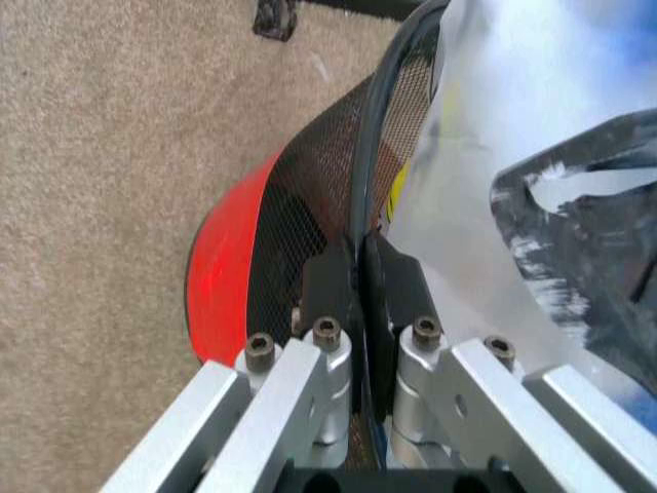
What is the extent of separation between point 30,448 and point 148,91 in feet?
0.955

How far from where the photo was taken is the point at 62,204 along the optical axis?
33.4 centimetres

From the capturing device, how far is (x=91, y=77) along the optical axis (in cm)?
35.8

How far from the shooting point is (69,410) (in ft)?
1.041

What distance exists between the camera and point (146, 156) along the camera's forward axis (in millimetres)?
377

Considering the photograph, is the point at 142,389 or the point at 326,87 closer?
the point at 142,389

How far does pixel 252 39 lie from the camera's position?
45.6 cm

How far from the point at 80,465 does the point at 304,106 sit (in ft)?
1.335

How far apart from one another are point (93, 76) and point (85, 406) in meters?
0.258

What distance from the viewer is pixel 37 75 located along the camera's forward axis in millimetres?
334

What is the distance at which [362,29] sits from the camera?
0.552 m

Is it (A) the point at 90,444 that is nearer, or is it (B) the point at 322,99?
(A) the point at 90,444

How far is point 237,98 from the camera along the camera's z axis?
0.438 m

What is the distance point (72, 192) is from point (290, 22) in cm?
32.1

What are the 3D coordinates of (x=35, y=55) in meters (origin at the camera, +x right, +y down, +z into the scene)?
(-0.297, -0.145, 0.335)

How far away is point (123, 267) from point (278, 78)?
27.0 centimetres

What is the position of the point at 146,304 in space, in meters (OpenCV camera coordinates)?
(-0.199, 0.046, 0.361)

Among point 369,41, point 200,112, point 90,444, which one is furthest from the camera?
point 369,41

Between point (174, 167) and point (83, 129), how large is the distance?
0.298 ft

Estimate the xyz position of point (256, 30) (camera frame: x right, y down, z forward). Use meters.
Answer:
(-0.100, -0.223, 0.457)

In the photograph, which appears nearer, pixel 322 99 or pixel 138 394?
pixel 138 394

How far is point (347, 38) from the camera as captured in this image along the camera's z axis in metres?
0.536

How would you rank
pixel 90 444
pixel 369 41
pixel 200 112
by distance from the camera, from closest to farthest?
pixel 90 444 → pixel 200 112 → pixel 369 41
